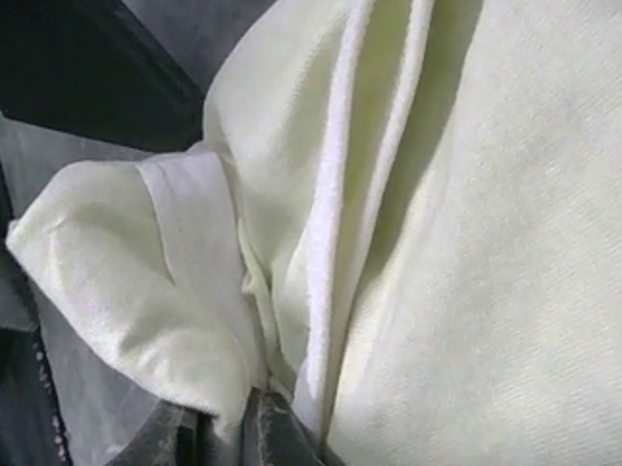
Question: Would you say the surface at (374,293) or the surface at (549,287) is farther from the camera?
Answer: the surface at (374,293)

Question: Estimate how far the surface at (376,445) lies from the surface at (247,10) in the physical scene. Use millimetres.
Answer: 101 mm

Question: Which sits closer to the camera, the surface at (468,12) or the surface at (85,353), in this frame?
Answer: the surface at (468,12)

Question: Estimate the real-world distance between the surface at (549,287) and the surface at (162,347). Use millimetres.
Answer: 65 mm

Question: how about the surface at (162,347), is it farther than 260 mm from the camera
Answer: no

Question: How much farther from the camera is the surface at (247,10) than the surface at (376,445) in millimetres?
Answer: 63 mm

